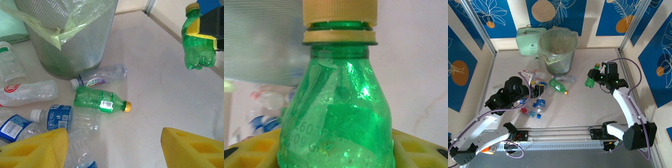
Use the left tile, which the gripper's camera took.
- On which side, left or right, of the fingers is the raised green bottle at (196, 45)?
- The answer is right.
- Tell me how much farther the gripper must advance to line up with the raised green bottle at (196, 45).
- 24 centimetres.
